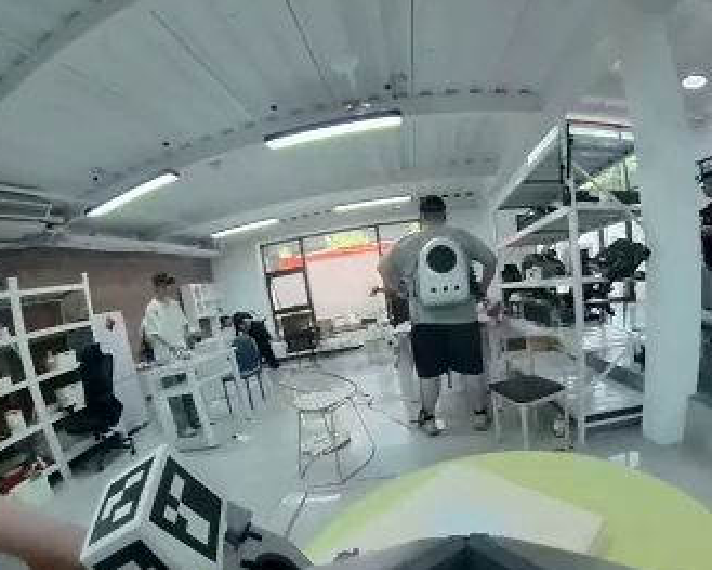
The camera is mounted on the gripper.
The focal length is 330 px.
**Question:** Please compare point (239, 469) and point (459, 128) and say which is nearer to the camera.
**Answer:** point (239, 469)

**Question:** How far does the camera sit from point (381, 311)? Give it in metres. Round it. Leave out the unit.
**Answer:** 4.9

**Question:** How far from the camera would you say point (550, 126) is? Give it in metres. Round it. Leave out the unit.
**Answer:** 2.9

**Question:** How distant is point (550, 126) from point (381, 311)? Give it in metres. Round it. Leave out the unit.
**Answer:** 3.2

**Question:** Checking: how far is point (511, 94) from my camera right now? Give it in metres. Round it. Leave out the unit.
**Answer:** 2.9

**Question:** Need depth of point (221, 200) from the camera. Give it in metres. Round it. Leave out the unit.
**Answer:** 4.9

